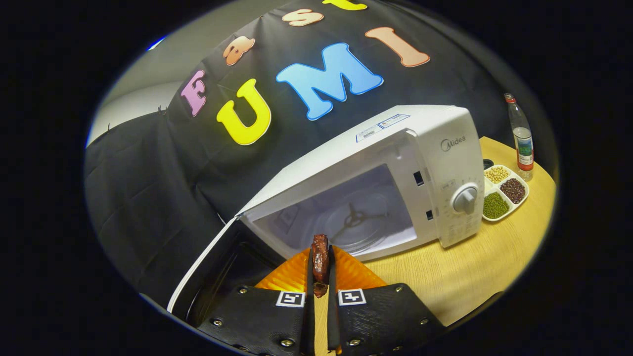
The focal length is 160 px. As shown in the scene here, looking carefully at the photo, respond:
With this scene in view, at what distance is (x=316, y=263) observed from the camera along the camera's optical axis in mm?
105

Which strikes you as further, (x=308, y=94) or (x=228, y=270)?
(x=308, y=94)

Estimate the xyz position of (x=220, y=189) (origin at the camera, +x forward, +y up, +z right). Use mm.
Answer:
(822, -31, -589)

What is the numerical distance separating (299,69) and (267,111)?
0.25m

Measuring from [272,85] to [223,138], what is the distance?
1.305ft

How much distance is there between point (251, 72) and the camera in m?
0.52

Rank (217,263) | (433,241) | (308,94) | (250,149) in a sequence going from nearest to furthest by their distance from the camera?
1. (217,263)
2. (433,241)
3. (308,94)
4. (250,149)

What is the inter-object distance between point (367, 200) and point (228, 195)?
780mm

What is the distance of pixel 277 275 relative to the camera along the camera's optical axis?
0.288 ft

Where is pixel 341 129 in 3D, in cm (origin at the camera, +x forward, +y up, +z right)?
(57.3, 23.8, 7.8)

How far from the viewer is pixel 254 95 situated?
577mm

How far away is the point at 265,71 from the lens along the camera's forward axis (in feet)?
1.67

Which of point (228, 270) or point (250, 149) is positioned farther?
point (250, 149)

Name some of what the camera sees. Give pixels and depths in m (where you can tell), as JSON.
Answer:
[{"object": "bottle", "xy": [521, 136]}, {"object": "tabletop", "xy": [445, 277]}, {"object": "microwave", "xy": [395, 163], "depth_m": 0.156}]

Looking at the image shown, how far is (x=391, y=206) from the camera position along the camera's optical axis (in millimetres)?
341

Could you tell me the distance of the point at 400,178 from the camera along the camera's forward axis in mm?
165

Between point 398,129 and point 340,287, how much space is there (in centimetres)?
16.5

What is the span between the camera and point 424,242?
0.735 feet
